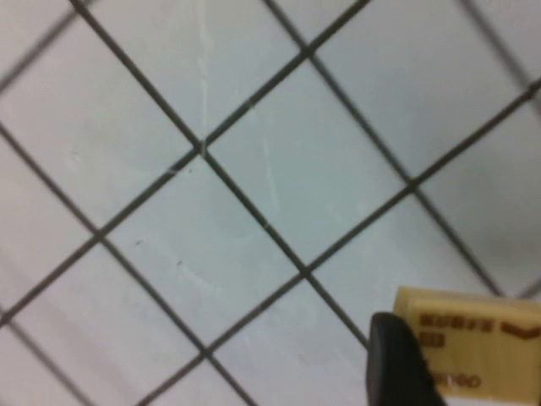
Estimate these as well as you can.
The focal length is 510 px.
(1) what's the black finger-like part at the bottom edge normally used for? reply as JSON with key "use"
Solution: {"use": "gripping and holding objects"}
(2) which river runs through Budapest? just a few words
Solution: The Danube
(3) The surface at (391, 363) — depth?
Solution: Looks like 0.093 m.
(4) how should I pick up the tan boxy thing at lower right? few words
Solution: Grip opposite sides, light pressure
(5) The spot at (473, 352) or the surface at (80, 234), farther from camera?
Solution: That would be the surface at (80, 234).
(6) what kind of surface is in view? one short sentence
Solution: It's a surface of pale square tiles with dark grout lines.
